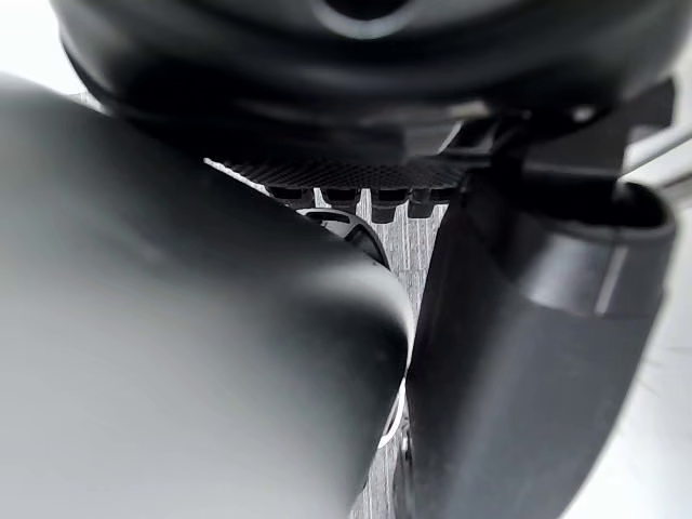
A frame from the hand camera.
**What's the range from the camera to the spot at 496,120 in mm? A rough figure will do. Don't use digits.**
forty-nine millimetres

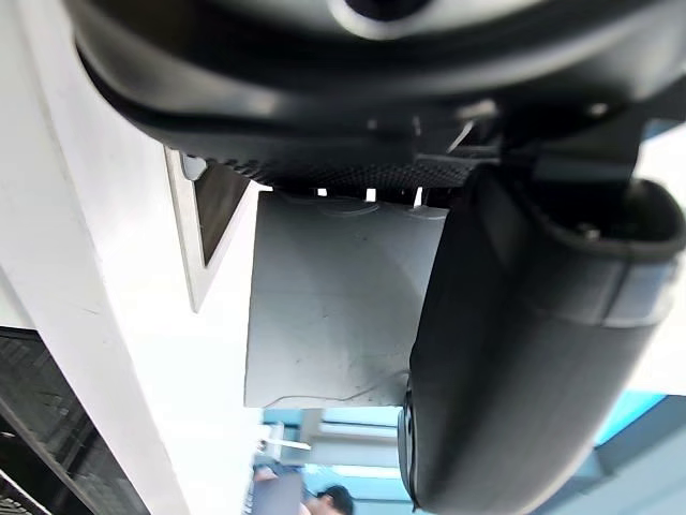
**What's the range from the camera to the spot at 468,391 in mm? A rough figure will do. Don't use digits.**
fifty-two millimetres

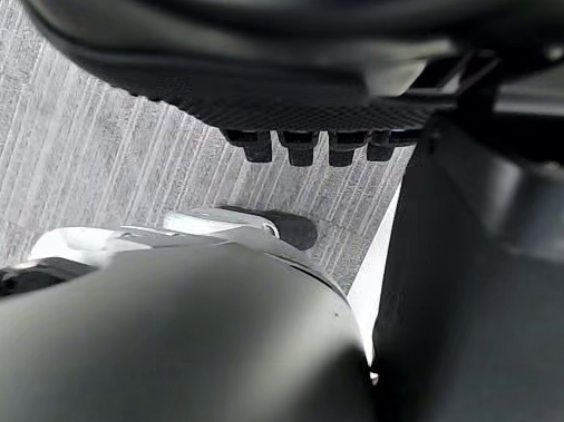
**What's the range from the camera to the spot at 340,225 in mm? A rough figure will do. Don't use digits.**
six hundred fifteen millimetres

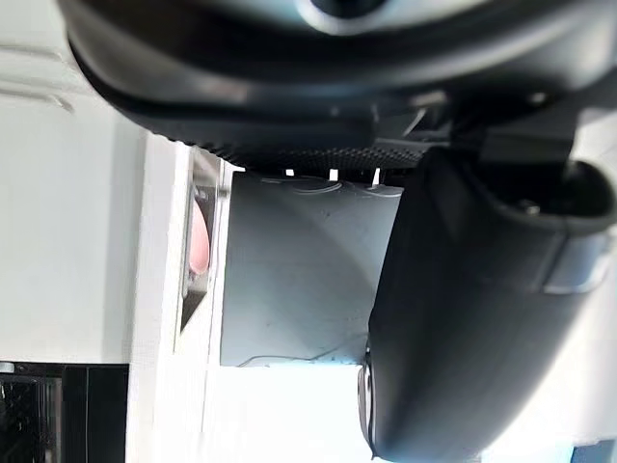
**What's the range from the camera to the spot at 482,243 in mm? A rough figure will do. Don't use digits.**
forty millimetres

